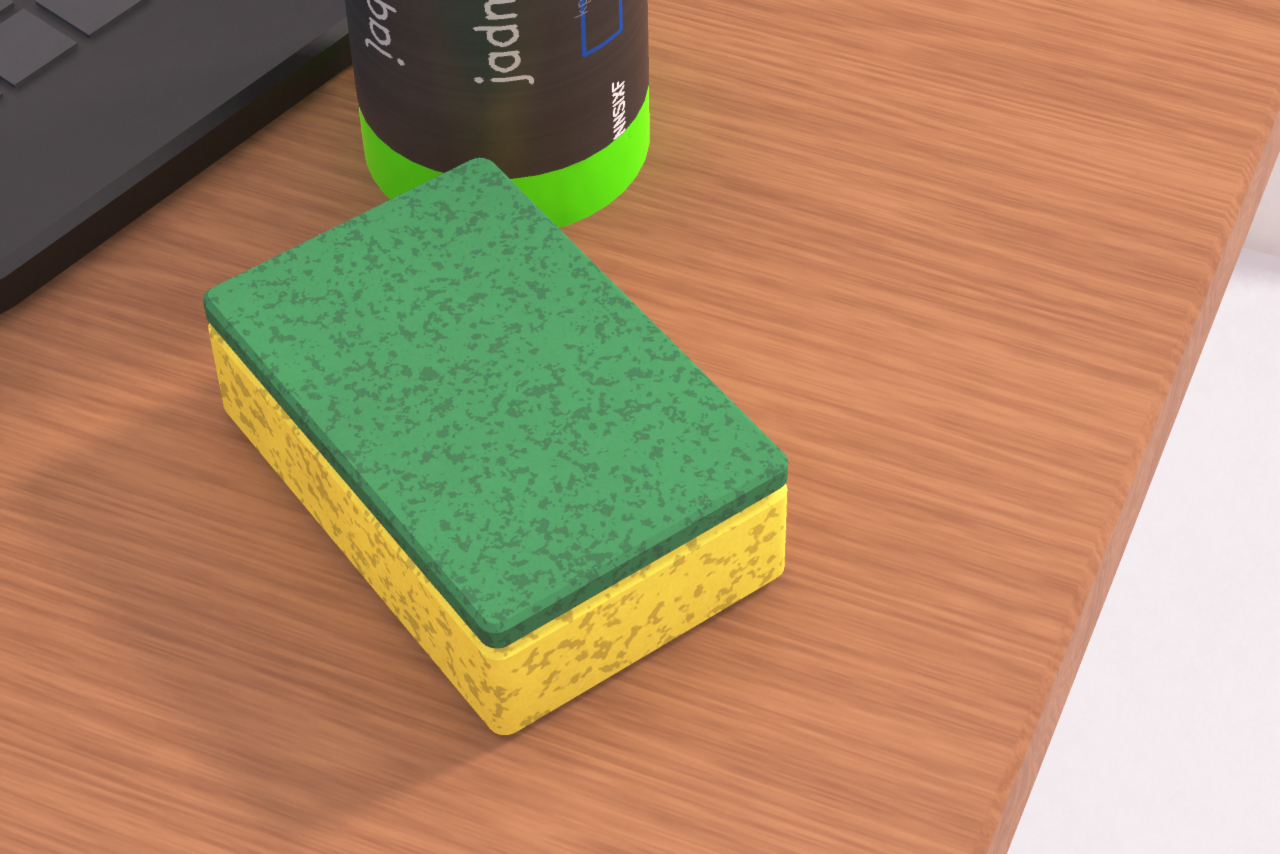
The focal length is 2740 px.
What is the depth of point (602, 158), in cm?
51.0
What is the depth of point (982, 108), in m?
0.54
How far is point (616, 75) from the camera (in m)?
0.50
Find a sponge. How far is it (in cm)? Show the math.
Pixel: (499, 440)
Edges: (334, 227), (675, 636)
Size in pixels = √((675 − 334)² + (636 − 227)²) = 533 px
Real size ≈ 9.4 cm
Depth = focal length × real size ÷ size in pixels = 2740 × 9.4 ÷ 533 = 48.3 cm
